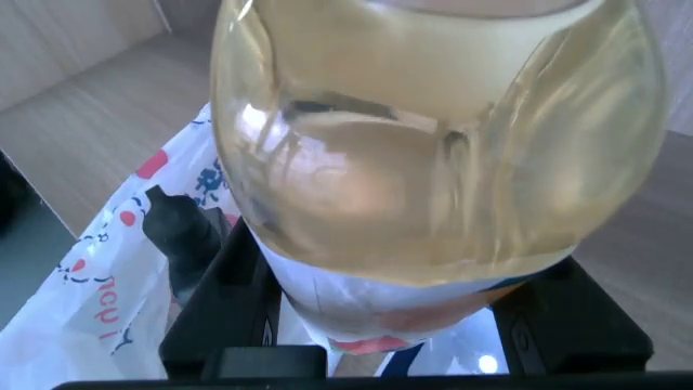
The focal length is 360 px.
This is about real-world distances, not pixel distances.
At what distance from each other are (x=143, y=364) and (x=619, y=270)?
0.388 m

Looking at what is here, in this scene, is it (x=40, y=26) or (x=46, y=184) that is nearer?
(x=46, y=184)

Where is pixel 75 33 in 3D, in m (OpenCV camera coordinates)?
(-0.445, -0.267, 0.583)

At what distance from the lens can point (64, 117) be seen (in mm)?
542

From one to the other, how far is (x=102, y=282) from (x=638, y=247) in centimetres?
42.9

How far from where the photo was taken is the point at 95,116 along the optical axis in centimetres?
53.4

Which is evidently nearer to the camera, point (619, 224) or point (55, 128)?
point (619, 224)

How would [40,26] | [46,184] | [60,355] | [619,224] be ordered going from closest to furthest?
[60,355] → [619,224] → [46,184] → [40,26]

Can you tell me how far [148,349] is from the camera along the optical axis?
275 mm

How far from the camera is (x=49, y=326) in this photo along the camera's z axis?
0.227m

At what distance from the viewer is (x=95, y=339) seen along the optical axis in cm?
25.6

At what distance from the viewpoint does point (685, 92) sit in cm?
35.1

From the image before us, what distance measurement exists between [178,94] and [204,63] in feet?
0.312

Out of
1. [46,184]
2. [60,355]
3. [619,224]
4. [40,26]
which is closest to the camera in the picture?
[60,355]

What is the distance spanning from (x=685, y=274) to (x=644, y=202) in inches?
3.11

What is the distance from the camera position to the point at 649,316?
264mm

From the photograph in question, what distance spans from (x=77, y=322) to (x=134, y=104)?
1.328ft

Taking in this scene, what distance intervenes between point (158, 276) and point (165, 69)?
1.516ft

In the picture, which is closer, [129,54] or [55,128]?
[55,128]

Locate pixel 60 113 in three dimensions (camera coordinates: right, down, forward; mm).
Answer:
(-444, -127, 551)

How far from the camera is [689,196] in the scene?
33.8 cm

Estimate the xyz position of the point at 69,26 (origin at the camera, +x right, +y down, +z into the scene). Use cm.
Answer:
(-44.7, -27.4, 57.5)

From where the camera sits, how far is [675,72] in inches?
13.71
